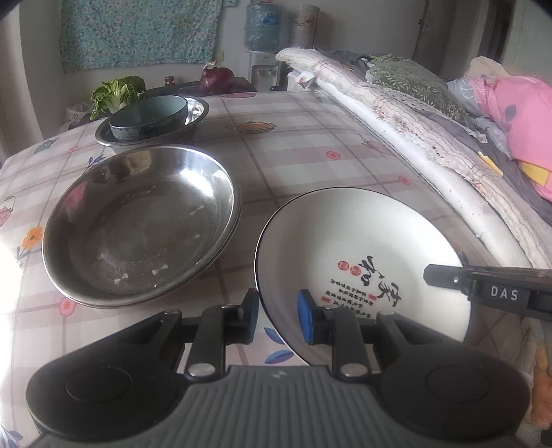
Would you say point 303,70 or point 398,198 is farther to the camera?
point 303,70

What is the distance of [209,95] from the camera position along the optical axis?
0.589 m

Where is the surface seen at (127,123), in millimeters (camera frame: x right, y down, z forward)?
(-215, -159, 297)

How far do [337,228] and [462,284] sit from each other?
118 mm

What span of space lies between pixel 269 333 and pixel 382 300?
93 millimetres

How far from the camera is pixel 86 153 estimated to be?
1.035 feet

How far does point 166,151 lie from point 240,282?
0.170m

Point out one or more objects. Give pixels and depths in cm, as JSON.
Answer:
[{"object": "teal ceramic bowl", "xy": [148, 116], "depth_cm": 32.1}, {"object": "stacked stainless steel basins", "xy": [137, 220], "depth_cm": 23.0}]

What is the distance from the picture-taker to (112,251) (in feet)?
0.667

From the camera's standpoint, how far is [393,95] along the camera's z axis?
46.2cm

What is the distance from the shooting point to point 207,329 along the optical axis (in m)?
0.081

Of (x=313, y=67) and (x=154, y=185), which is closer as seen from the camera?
(x=154, y=185)

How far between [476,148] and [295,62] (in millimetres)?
564

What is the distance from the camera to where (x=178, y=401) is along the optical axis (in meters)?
0.046

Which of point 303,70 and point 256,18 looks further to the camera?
point 256,18

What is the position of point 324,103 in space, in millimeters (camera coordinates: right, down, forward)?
(101, -284, 500)

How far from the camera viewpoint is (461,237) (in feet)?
0.860

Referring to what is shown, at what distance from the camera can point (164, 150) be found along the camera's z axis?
255 mm
